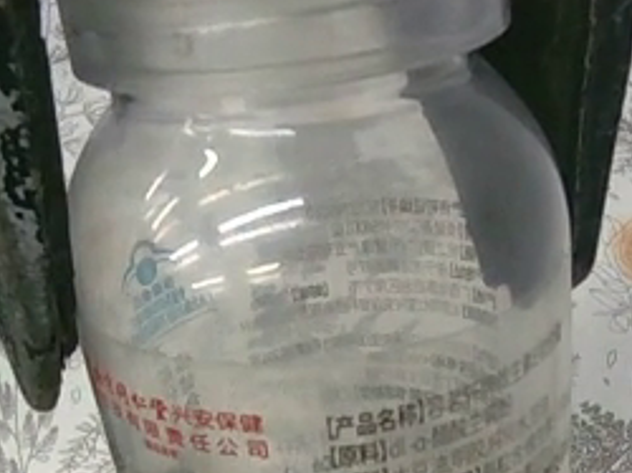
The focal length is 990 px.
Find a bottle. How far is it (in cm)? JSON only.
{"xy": [317, 206], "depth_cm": 7.9}
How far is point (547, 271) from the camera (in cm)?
9.2
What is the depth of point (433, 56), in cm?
7.9
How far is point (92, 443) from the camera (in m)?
0.440
